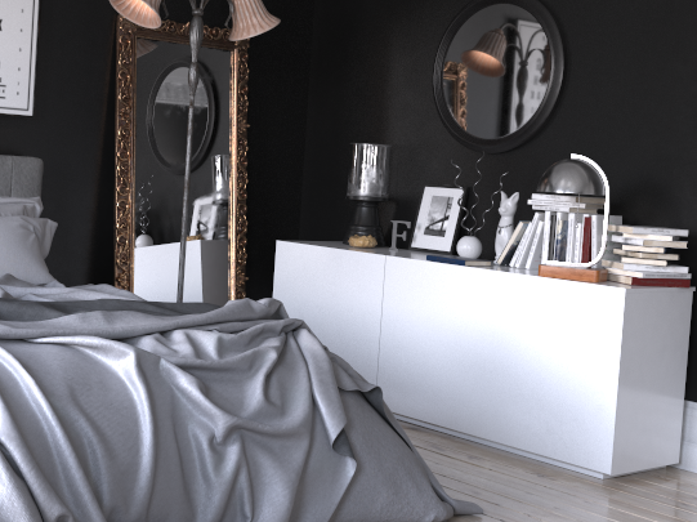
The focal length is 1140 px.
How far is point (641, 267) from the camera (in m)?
5.417
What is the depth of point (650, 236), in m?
5.431
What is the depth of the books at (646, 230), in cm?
542.4
